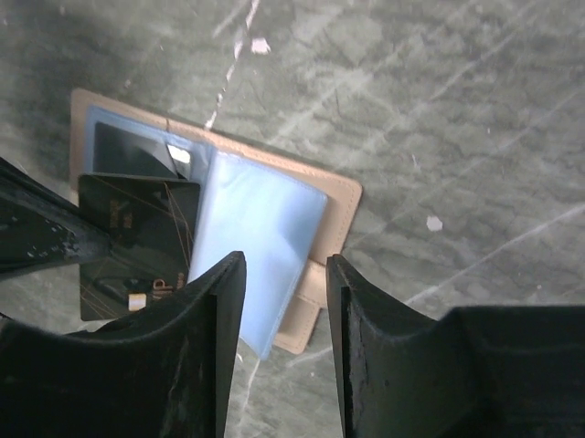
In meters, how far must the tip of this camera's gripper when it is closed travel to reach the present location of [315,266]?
0.041

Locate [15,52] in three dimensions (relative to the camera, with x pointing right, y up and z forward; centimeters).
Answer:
(-15.3, 8.8, 19.2)

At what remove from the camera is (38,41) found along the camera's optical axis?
0.186m

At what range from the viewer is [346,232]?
17.7cm

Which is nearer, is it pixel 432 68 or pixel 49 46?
pixel 432 68

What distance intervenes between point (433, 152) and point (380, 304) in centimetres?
9.2

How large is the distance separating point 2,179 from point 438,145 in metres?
0.180

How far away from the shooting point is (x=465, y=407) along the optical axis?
3.3 centimetres

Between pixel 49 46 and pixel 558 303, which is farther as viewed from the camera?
pixel 49 46

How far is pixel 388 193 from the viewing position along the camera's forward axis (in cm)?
16.6

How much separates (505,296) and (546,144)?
7.1cm

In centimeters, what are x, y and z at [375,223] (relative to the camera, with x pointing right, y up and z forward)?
(3.6, -0.3, 17.2)

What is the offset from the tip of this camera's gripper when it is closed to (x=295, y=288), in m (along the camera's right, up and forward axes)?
(0.001, -0.020, 0.034)

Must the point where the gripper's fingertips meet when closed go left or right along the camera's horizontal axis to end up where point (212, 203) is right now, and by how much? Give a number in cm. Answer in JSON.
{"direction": "left", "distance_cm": 4.1}

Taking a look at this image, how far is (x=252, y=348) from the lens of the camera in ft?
0.667

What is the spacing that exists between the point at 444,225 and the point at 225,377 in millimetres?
114

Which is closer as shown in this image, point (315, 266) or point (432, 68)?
point (432, 68)

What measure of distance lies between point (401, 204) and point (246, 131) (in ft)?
0.267

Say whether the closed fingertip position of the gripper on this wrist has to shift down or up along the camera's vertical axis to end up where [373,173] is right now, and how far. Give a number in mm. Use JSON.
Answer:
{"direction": "up", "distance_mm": 36}

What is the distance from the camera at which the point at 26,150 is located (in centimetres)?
21.1

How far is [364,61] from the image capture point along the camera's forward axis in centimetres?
15.1

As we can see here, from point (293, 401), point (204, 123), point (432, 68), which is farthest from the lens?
point (293, 401)

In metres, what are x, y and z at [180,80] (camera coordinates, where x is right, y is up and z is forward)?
(-0.058, 0.066, 0.173)

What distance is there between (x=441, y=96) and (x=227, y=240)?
12.1 cm

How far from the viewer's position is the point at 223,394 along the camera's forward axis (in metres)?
0.104

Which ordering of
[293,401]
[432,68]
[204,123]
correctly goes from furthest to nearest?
1. [293,401]
2. [204,123]
3. [432,68]

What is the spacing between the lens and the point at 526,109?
141 millimetres
